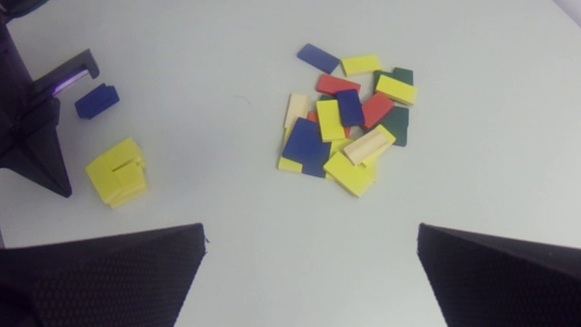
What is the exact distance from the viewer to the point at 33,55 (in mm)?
381

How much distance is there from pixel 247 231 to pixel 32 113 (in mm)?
201

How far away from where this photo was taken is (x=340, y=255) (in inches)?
11.24

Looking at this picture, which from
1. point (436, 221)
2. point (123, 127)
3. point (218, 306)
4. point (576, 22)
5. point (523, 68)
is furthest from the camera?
point (576, 22)

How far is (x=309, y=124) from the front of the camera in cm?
32.2

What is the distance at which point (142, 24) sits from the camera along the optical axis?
15.54 inches

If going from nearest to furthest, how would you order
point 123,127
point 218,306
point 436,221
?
point 218,306 < point 436,221 < point 123,127

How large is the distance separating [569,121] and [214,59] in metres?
0.444

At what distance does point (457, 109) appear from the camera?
0.344 m

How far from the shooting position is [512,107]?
347 millimetres

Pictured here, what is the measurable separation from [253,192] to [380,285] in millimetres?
134

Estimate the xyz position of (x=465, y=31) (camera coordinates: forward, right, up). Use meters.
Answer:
(0.395, 0.226, 0.171)

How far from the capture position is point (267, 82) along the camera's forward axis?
1.164ft

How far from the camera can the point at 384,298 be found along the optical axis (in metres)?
0.270

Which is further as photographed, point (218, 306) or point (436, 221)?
point (436, 221)

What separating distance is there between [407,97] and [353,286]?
0.626 ft

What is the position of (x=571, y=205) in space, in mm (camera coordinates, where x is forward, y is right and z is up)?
(297, 310, -53)

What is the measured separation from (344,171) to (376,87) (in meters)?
0.098

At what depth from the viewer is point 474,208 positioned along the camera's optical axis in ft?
0.985

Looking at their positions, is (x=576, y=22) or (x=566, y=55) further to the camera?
(x=576, y=22)

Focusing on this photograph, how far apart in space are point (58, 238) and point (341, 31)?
1.248 ft

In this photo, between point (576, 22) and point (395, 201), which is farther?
point (576, 22)

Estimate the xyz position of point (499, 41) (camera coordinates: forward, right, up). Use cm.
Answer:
(39.1, 27.9, 16.2)
